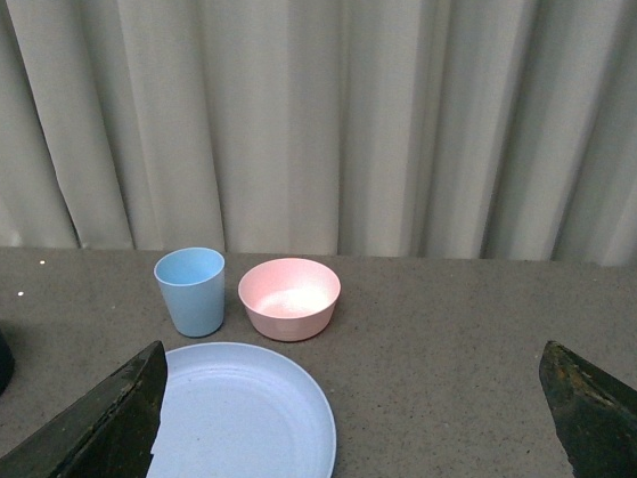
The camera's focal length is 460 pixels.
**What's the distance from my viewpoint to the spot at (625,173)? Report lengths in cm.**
About 62.2 cm

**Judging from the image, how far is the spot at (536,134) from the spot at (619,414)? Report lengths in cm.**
About 62.0 cm

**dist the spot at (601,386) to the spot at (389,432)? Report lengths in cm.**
About 36.1 cm

